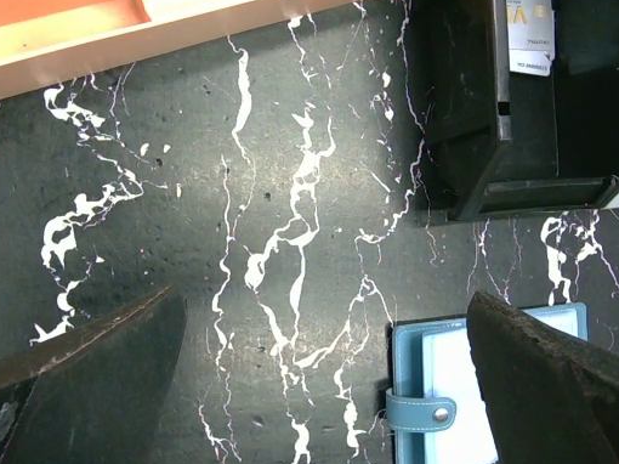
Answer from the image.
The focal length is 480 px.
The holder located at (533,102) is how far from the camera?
The holder located at (533,102) is at a depth of 33.0 centimeters.
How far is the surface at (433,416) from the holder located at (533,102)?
The vector from the surface at (433,416) to the holder located at (533,102) has a length of 22.4 centimeters.
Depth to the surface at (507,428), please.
Seen from the camera, the surface at (507,428) lies at a depth of 11.2 centimeters.
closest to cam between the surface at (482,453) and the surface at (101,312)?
For the surface at (482,453) versus the surface at (101,312), closer to the camera is the surface at (101,312).
